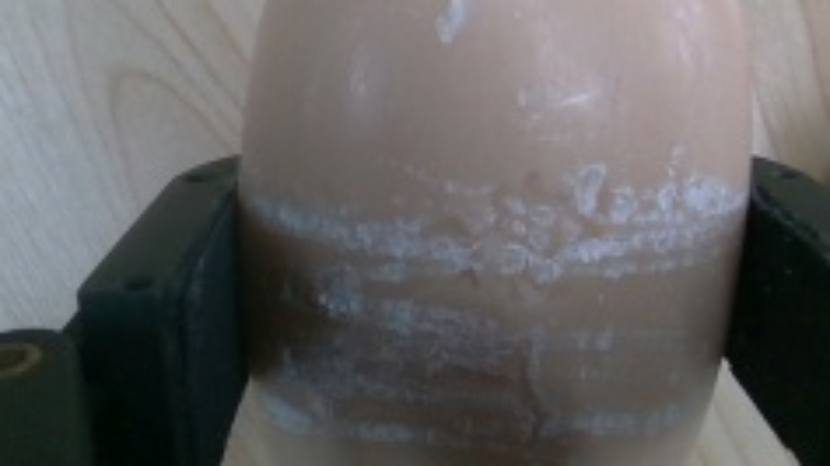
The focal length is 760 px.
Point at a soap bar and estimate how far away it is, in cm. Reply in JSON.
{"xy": [495, 145], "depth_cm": 7.1}
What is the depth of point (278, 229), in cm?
8.0
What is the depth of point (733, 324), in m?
0.092
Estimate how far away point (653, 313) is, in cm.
8.0
